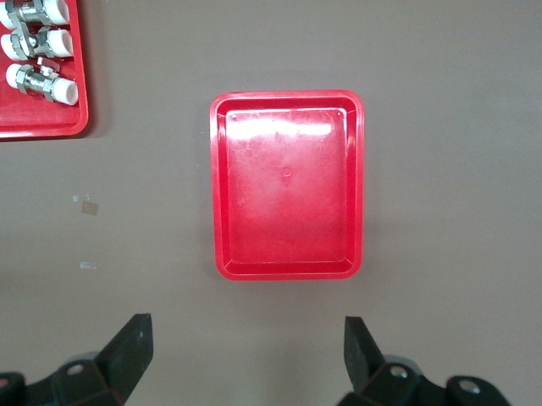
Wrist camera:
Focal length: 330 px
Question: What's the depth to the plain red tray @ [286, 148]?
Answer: It's roughly 59.3 cm from the lens.

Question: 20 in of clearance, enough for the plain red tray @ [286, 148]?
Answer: yep

